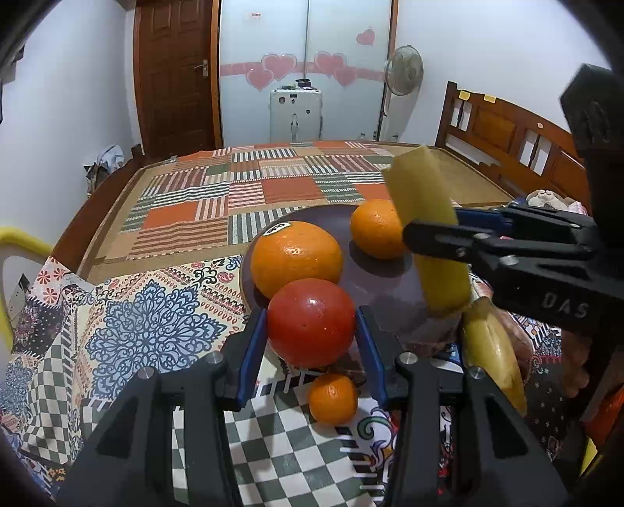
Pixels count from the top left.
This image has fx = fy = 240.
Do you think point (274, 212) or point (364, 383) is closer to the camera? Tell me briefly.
Point (364, 383).
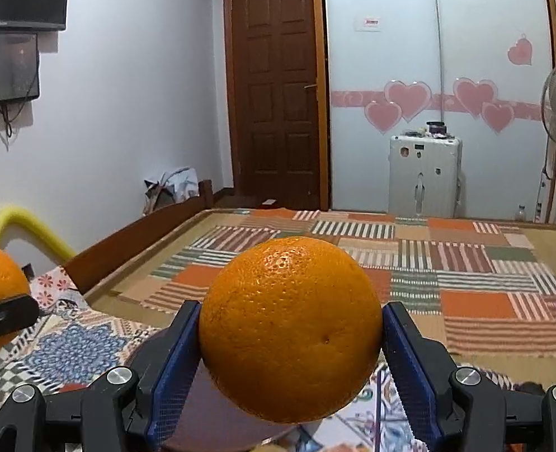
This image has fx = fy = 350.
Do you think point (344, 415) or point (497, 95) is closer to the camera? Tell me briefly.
Point (344, 415).
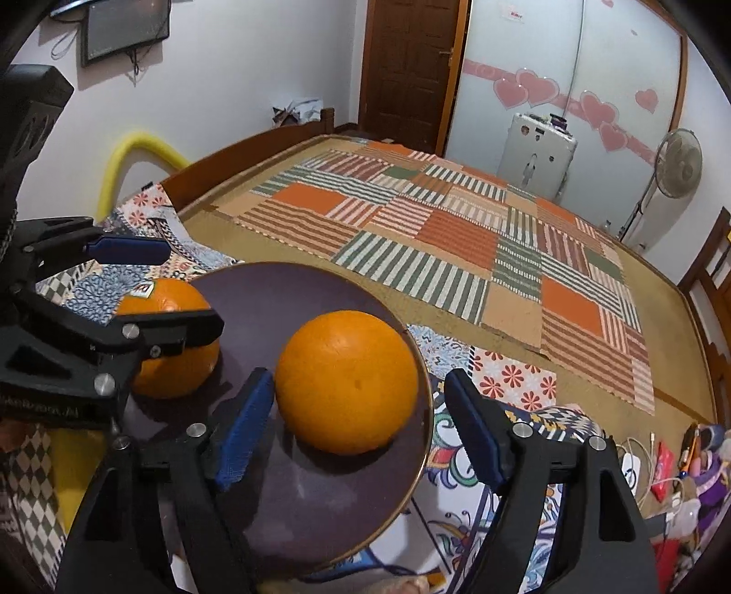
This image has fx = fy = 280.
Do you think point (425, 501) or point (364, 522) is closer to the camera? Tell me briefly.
Point (364, 522).
